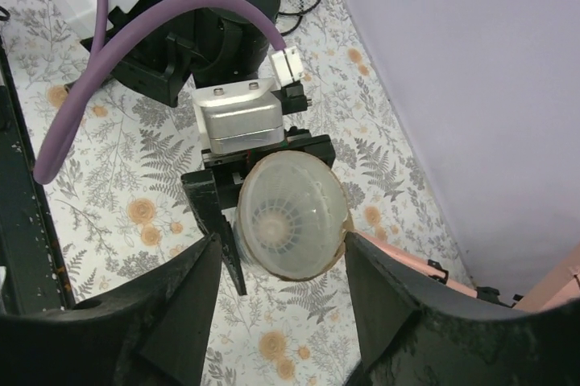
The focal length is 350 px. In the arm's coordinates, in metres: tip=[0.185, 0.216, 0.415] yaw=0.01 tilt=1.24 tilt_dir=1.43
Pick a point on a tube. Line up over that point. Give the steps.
Tube: at (59, 138)
Going straight down, the gripper lands at: (259, 251)
Offset right in the image ≈ -0.092 m
Offset up in the image ≈ 0.036 m
Image right, in the arm's axes = (cos(yaw), sin(yaw)) = (cos(0.01), sin(0.01)) = (1.000, 0.010)
Image up, in the arm's axes = (-sin(yaw), cos(yaw)) = (-0.010, 1.000)
Move = offset right × image right + offset up × image up = -0.092 × (1.000, 0.010) + 0.036 × (-0.010, 1.000) = (-0.092, 0.035) m
Target = tip + move = (0.185, 0.216) + (-0.092, 0.035) = (0.093, 0.251) m
Length of the move = √((-0.092)² + 0.035²) = 0.098 m
Lined up before the move (within 0.02 m)? 0.098 ≥ 0.02, so no
